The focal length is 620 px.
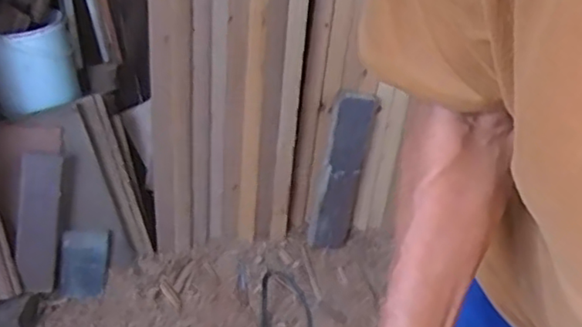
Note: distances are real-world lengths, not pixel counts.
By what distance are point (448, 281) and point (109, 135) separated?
0.965m

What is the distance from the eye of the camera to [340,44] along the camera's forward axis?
1.242 m

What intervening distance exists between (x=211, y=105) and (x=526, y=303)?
32.66 inches

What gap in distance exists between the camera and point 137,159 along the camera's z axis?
1.296 meters

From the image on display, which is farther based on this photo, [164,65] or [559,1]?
[164,65]

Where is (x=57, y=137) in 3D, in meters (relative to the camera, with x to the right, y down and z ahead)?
(-0.448, -0.050, 1.175)

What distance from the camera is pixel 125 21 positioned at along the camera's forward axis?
142.1 cm

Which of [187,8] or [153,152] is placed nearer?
[187,8]

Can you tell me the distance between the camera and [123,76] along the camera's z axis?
1358 mm

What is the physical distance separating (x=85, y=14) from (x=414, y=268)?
1241 mm

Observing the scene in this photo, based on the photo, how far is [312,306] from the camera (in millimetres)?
1295

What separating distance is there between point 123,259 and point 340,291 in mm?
459

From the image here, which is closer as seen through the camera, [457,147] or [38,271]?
[457,147]

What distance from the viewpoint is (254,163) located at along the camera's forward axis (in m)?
1.316

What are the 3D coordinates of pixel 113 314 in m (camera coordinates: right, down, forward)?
(-0.350, 0.298, 1.215)

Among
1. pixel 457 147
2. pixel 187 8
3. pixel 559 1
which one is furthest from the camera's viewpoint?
pixel 187 8

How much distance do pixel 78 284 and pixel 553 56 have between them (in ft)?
3.658

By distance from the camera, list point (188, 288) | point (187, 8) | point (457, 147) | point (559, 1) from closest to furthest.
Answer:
point (559, 1)
point (457, 147)
point (187, 8)
point (188, 288)

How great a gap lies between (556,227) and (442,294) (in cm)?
9.8

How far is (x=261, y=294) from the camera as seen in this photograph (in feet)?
4.154

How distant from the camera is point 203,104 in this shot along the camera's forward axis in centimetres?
124.7

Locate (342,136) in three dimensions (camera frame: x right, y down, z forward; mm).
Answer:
(106, -55, 1278)

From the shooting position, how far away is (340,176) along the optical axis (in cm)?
131.2
